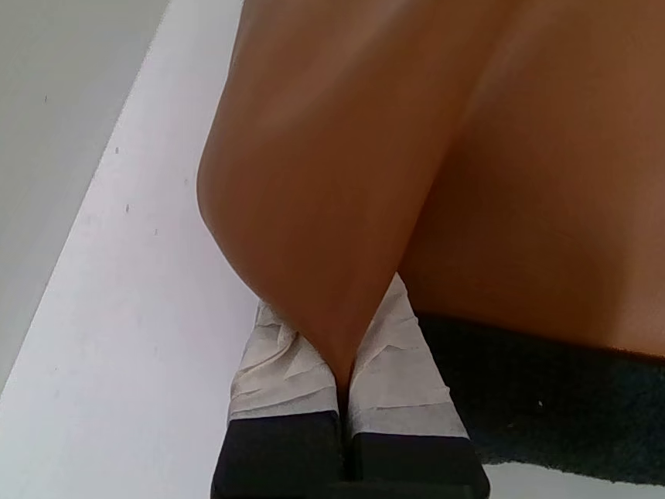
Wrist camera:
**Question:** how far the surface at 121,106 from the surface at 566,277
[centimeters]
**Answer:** About 18.9 cm.

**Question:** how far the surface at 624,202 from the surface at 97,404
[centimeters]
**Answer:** About 18.8 cm.

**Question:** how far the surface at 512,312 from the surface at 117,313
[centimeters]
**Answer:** About 15.3 cm.

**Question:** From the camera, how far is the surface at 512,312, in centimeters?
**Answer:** About 14.8 cm.

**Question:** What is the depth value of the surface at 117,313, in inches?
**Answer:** About 8.1 in.

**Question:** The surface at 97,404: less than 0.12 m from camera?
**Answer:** No.

